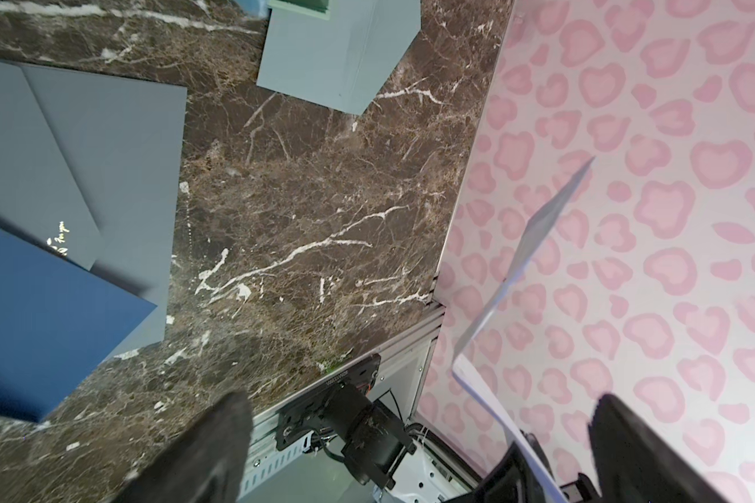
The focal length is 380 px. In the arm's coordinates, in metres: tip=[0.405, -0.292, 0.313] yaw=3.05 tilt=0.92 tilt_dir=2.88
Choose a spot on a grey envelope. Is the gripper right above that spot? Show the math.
Grey envelope: pixel (77, 135)
Going straight down, the gripper lands at: (52, 113)
Gap right in the picture ≈ 0.007 m
Gap up in the picture ≈ -0.016 m
Picture right, in the arm's axes = (cos(yaw), sin(yaw)) = (cos(3.05), sin(3.05)) = (-0.996, 0.091)
Picture up, in the arm's axes = (-sin(yaw), cos(yaw)) = (-0.091, -0.996)
Move = gap right × picture right + gap up × picture up = 0.007 × (-0.996, 0.091) + (-0.016) × (-0.091, -0.996) = (-0.006, 0.017) m
Goal = tip + move = (0.405, -0.292) + (-0.006, 0.017) = (0.399, -0.275) m
Distance to move = √((-0.006)² + 0.017²) = 0.018 m
Lined up (within 0.02 m)? 0.018 < 0.02, so yes
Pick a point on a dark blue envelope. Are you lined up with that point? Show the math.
Dark blue envelope: pixel (5, 322)
Going straight down, the gripper lands at: (52, 113)
Gap right in the picture ≈ -0.077 m
Gap up in the picture ≈ -0.115 m
Picture right, in the arm's axes = (cos(yaw), sin(yaw)) = (cos(3.05), sin(3.05)) = (-0.996, 0.091)
Picture up, in the arm's axes = (-sin(yaw), cos(yaw)) = (-0.091, -0.996)
Move = gap right × picture right + gap up × picture up = -0.077 × (-0.996, 0.091) + (-0.115) × (-0.091, -0.996) = (0.087, 0.108) m
Goal = tip + move = (0.405, -0.292) + (0.087, 0.108) = (0.492, -0.184) m
Distance to move = √(0.087² + 0.108²) = 0.139 m
Lined up (within 0.02 m)? 0.139 ≥ 0.02, so no
